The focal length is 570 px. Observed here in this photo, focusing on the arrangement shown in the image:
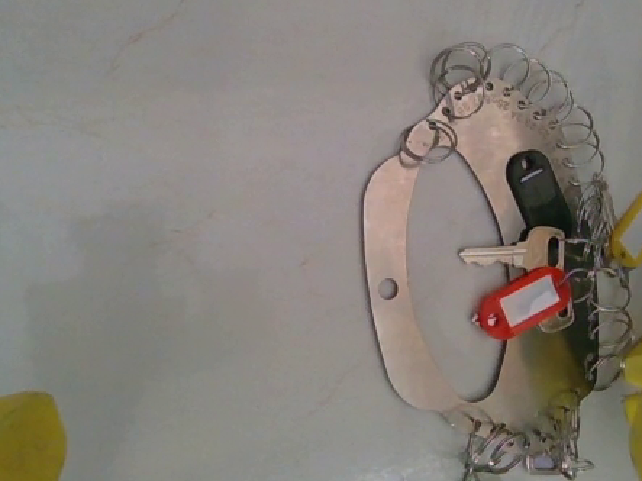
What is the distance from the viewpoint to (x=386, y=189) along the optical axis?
0.804 ft

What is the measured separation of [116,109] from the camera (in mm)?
210

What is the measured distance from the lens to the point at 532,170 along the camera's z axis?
0.26m

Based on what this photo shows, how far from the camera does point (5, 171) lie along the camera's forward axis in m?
0.20

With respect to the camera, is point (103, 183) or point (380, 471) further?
point (380, 471)

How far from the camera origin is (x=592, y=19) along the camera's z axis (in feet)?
0.92

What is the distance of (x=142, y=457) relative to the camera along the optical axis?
0.709 feet

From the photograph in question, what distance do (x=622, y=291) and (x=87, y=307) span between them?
25.1 cm

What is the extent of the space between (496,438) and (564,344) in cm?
5.6

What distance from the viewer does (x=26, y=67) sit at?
20.0 centimetres

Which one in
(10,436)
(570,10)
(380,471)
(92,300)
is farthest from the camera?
(570,10)

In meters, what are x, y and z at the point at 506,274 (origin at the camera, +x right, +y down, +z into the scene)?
(0.087, 0.016, 0.266)

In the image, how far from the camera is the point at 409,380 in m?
0.25

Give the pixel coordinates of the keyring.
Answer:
(380, 225)

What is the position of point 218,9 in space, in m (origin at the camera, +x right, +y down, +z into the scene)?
(-0.041, -0.091, 0.220)

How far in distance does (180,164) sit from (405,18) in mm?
118

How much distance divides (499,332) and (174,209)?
0.15 meters

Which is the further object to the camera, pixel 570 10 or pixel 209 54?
pixel 570 10
